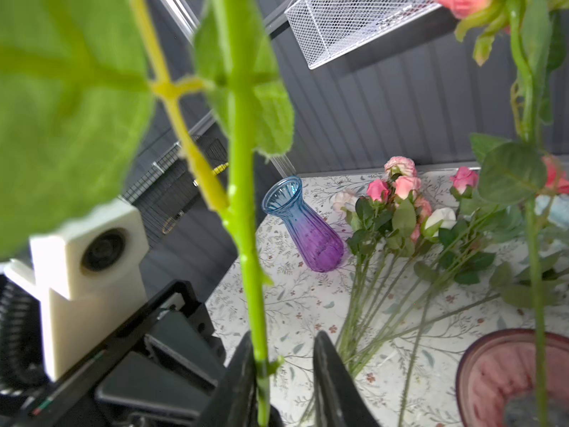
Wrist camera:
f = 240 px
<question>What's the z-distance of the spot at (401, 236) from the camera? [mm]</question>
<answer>468 millimetres</answer>
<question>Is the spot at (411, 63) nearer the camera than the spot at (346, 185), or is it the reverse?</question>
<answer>The spot at (411, 63)</answer>
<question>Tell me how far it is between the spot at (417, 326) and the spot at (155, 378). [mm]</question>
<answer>426 millimetres</answer>
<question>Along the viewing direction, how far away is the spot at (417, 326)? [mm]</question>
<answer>409 millimetres</answer>
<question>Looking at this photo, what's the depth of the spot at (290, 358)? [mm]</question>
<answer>501 millimetres</answer>
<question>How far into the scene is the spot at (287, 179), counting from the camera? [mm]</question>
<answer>532 millimetres</answer>
